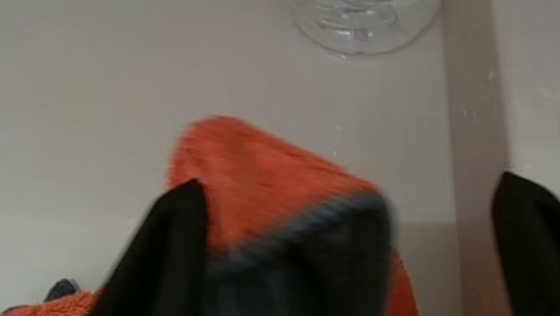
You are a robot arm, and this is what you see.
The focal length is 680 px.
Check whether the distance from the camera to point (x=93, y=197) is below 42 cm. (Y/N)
Y
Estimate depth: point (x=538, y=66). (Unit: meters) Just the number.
0.209
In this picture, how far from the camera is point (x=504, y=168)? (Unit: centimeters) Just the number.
20.0
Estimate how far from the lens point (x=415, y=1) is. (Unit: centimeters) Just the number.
26.4
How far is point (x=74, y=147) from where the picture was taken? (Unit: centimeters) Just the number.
26.9
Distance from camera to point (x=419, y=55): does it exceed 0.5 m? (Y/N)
N
